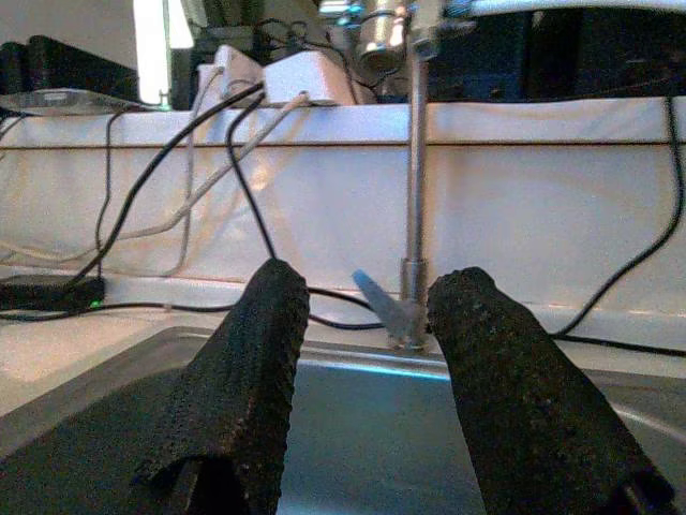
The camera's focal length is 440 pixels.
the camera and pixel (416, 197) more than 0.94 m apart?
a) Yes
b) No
b)
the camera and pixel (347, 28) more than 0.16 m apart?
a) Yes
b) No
a)
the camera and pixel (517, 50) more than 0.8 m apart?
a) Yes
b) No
b)
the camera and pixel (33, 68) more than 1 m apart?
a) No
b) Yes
a)
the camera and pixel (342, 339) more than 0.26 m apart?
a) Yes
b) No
a)
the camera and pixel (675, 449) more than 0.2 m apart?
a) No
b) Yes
b)
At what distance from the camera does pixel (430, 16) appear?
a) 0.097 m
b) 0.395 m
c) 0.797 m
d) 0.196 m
d)
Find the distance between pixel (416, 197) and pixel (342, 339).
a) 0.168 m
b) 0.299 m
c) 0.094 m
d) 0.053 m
a)
